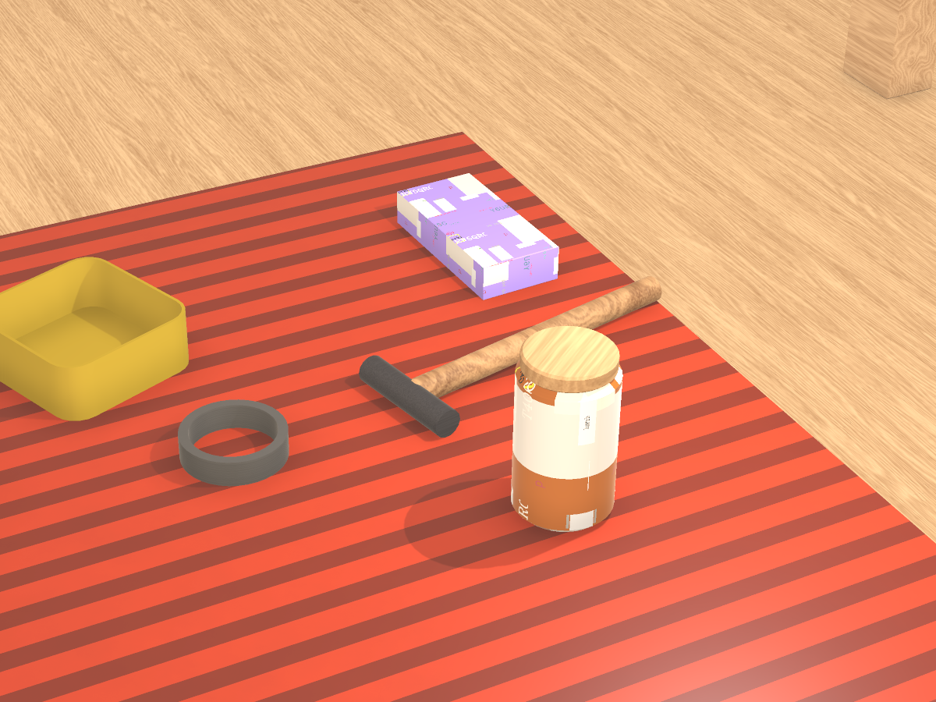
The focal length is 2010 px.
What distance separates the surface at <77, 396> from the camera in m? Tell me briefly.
It's 1.73 meters away.

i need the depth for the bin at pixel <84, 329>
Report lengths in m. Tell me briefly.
About 1.87 meters.

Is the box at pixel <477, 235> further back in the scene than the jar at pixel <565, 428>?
Yes

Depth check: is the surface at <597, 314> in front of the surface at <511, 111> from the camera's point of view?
Yes

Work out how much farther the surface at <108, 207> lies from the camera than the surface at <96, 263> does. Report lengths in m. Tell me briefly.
Just about 1.97 meters.

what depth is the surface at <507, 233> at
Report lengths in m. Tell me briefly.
Roughly 1.96 meters.

